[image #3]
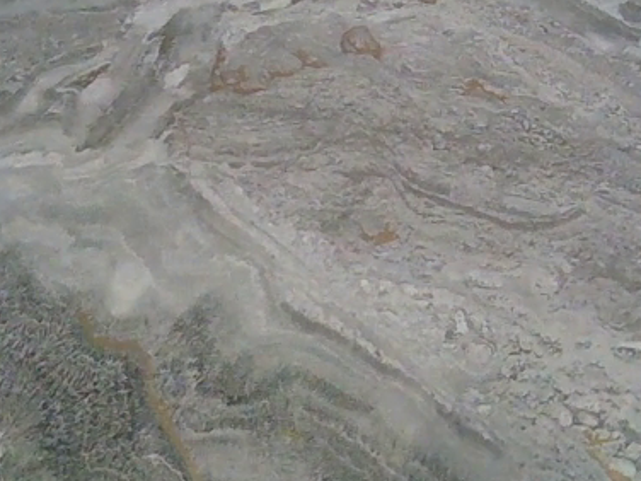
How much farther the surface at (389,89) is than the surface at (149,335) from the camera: 0.042 meters.
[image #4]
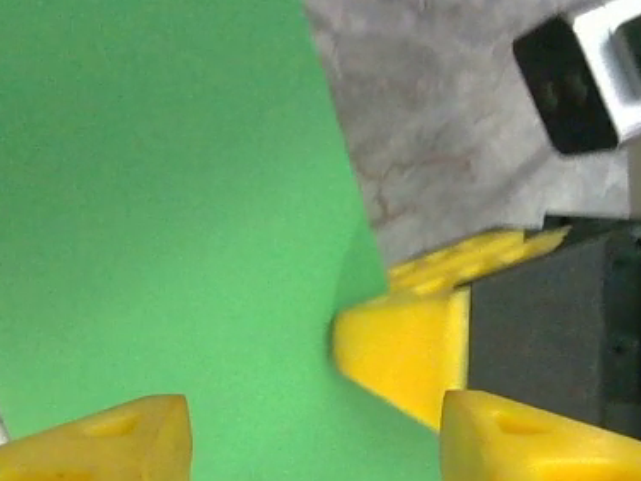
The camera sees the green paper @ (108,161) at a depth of 0.159 meters.
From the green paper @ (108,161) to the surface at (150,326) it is 0.042 meters.
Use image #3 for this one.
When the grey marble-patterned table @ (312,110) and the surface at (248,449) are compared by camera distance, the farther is the grey marble-patterned table @ (312,110).
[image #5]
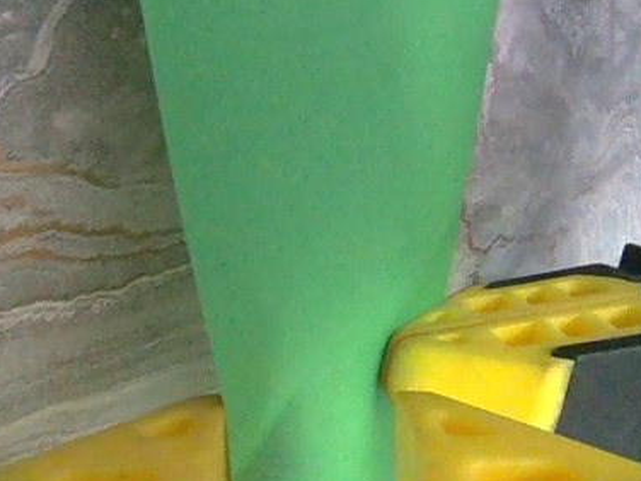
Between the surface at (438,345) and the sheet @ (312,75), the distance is 0.067 meters.
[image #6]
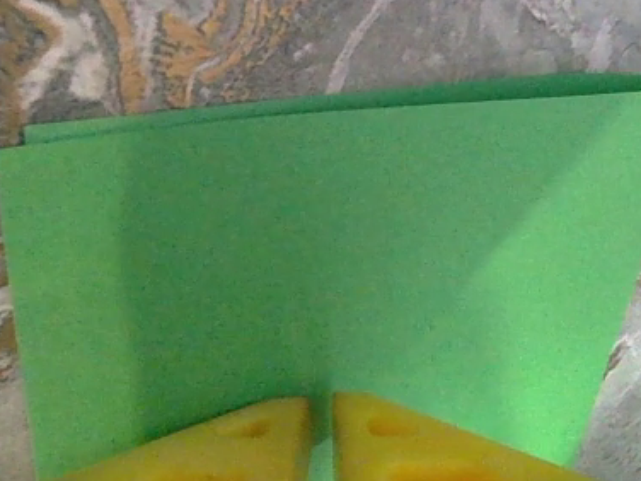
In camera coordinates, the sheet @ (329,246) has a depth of 0.084 meters.
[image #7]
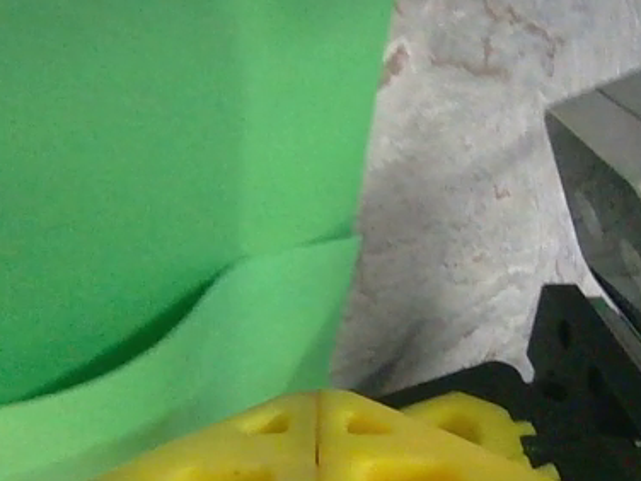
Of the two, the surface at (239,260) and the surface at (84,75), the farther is the surface at (239,260).
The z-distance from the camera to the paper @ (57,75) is 0.080 meters.
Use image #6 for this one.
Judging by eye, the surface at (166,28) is 0.062 meters from the camera.
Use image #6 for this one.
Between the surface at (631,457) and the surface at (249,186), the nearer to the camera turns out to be the surface at (249,186).
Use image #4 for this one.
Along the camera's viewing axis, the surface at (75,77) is 0.153 meters out.
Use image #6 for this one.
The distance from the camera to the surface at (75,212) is 0.064 meters.
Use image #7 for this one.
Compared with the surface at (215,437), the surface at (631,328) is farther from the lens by 0.078 meters.
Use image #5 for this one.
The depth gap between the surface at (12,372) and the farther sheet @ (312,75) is 0.022 meters.
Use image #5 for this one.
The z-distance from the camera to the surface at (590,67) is 0.208 meters.
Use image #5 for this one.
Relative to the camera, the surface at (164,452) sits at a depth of 0.075 meters.
